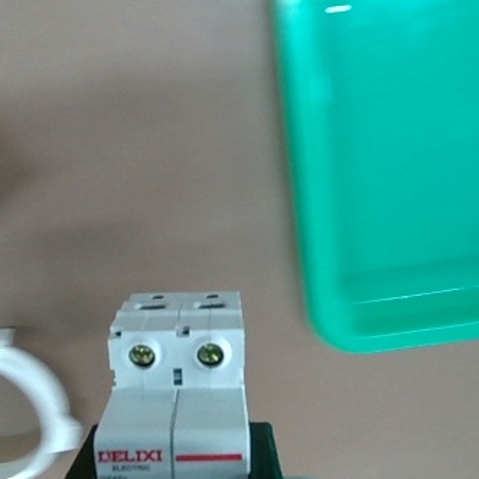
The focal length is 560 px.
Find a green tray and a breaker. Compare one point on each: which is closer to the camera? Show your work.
Green tray: pixel (478, 52), depth ≈ 34.3 cm
Breaker: pixel (173, 427), depth ≈ 13.2 cm
Comparison: 13.2 < 34.3
Closer to the camera: breaker
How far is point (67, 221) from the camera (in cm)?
38.0
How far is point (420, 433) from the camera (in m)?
0.448
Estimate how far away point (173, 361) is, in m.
0.147
